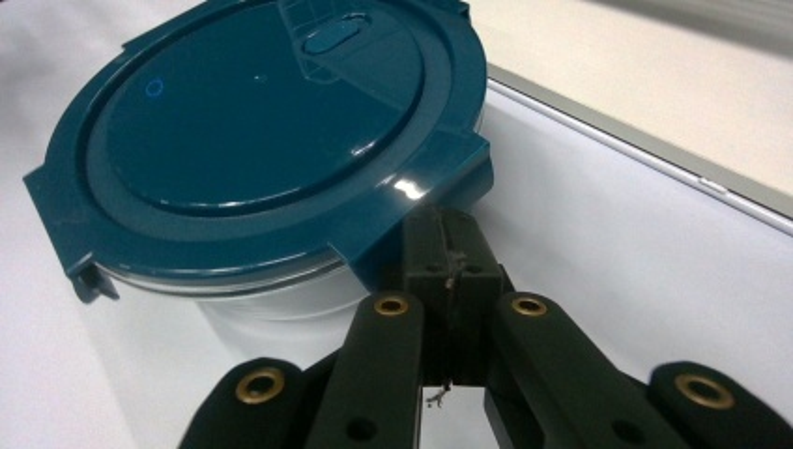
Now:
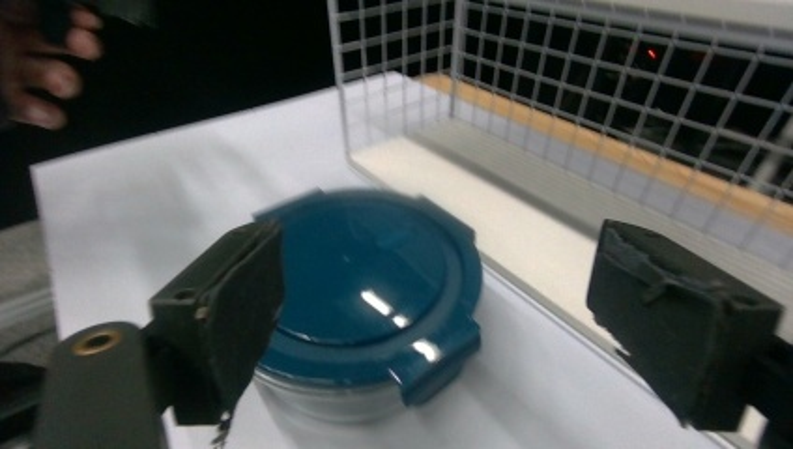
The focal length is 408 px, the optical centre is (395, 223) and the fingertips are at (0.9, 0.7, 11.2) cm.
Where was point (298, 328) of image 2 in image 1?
[180, 195]
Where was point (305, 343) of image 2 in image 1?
[194, 216]
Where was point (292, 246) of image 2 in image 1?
[175, 73]
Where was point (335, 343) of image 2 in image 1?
[242, 206]
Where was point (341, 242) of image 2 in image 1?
[252, 56]
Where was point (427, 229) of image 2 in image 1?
[390, 14]
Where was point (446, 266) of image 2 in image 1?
[424, 60]
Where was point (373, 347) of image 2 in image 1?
[307, 201]
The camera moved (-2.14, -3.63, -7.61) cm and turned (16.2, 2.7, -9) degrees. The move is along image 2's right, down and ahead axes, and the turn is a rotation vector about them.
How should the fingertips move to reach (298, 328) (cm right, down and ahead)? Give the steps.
Match in image 1: (180, 195)
Lens distortion: small
With the camera's turn undone = (180, 195) rotated by (-16.2, -2.7, 9) degrees = (151, 275)
Shift in x = 151 - 298 = -147 px
Pixels from centre = 151 - 395 = -244 px
Depth = (focal length * move right - pixels from centre * move ahead) / shift = (408 * (-2.14) - (-244) * (-7.61)) / (-147) = (-873.12 - 1856.84) / (-147) = -2729.96 / (-147) = 18.6 cm
Right of the camera = (x - centre x) * depth / focal length = (298 - 395) * 18.6 / 408 = -4.4 cm
Down from the camera = (y - centre y) * depth / focal length = (328 - 223) * 18.6 / 408 = 4.8 cm
Offset = (right, down, depth) - fingertips = (-4.4, 4.8, 18.6) - (0.9, 0.7, 11.2) = (-5.3, 4.1, 7.4) cm
Between the fingers? no
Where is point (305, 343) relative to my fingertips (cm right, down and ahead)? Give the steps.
Match in image 1: (194, 216)
Lens distortion: small
With the camera's turn undone = (194, 216) rotated by (-16.2, -2.7, 9) degrees = (159, 300)
Shift in x = 159 - 305 = -146 px
Pixels from centre = 159 - 395 = -236 px
Depth = (focal length * move right - pixels from centre * move ahead) / shift = (408 * (-2.14) - (-236) * (-7.61)) / (-146) = (-873.12 - 1795.96) / (-146) = -2669.08 / (-146) = 18.3 cm
Right of the camera = (x - centre x) * depth / focal length = (305 - 395) * 18.3 / 408 = -4.0 cm
Down from the camera = (y - centre y) * depth / focal length = (343 - 223) * 18.3 / 408 = 5.4 cm
Offset = (right, down, depth) - fingertips = (-4.0, 5.4, 18.3) - (0.9, 0.7, 11.2) = (-4.9, 4.7, 7.1) cm
Between the fingers? no
